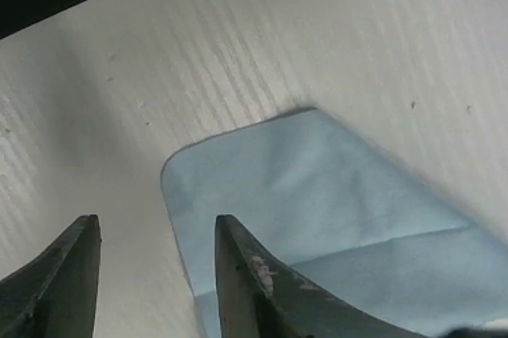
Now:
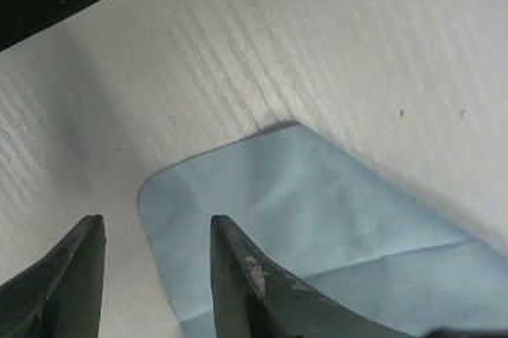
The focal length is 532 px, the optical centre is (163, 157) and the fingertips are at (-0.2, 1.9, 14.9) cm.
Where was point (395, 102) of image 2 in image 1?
[407, 94]
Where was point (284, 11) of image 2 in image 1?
[309, 2]
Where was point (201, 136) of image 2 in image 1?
[225, 116]
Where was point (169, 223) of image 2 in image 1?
[190, 198]
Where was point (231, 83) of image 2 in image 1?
[256, 67]
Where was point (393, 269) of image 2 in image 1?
[400, 251]
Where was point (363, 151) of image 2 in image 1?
[376, 138]
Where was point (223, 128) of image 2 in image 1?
[246, 109]
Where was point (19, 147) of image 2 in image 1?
[50, 118]
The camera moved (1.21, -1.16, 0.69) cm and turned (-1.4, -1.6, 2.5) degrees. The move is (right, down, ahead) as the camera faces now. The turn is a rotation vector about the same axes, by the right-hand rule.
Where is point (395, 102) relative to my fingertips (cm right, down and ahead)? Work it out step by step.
Match in image 1: (407, 94)
Lens distortion: small
Corrected for the turn = (407, 94) rotated by (1.4, 1.6, -2.5) degrees = (423, 69)
Shift in y = 69 - 102 = -33 px
Pixels from centre = 69 - 157 = -88 px
Depth = (focal length * move down - pixels from centre * move ahead) / shift = (532 * (-1.16) - (-88) * 0.69) / (-33) = (-617.12 - (-60.72)) / (-33) = -556.4 / (-33) = 16.9 cm
Right of the camera = (x - centre x) * depth / focal length = (395 - 163) * 16.9 / 532 = 7.4 cm
Down from the camera = (y - centre y) * depth / focal length = (102 - 157) * 16.9 / 532 = -1.7 cm
From the fingertips = (right, down, depth) - fingertips = (7.4, -1.7, 16.9) - (-0.2, 1.9, 14.9) = (7.6, -3.6, 2.0) cm
Would closing now pinch that exact spot? no
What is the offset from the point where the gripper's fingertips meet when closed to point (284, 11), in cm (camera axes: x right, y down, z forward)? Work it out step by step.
Match in image 1: (309, 2)
Lens distortion: small
Corrected for the turn = (309, 2) rotated by (1.4, 1.6, -2.5) degrees = (319, -20)
Shift in x = 319 - 284 = 35 px
Pixels from centre = 319 - 163 = 156 px
Depth = (focal length * move right - pixels from centre * move ahead) / shift = (532 * 1.21 - 156 * 0.69) / 35 = (643.72 - 107.64) / 35 = 536.08 / 35 = 15.3 cm
Right of the camera = (x - centre x) * depth / focal length = (284 - 163) * 15.3 / 532 = 3.5 cm
Down from the camera = (y - centre y) * depth / focal length = (11 - 157) * 15.3 / 532 = -4.2 cm
From the fingertips = (right, down, depth) - fingertips = (3.5, -4.2, 15.3) - (-0.2, 1.9, 14.9) = (3.7, -6.1, 0.4) cm
Would closing now pinch that exact spot? no
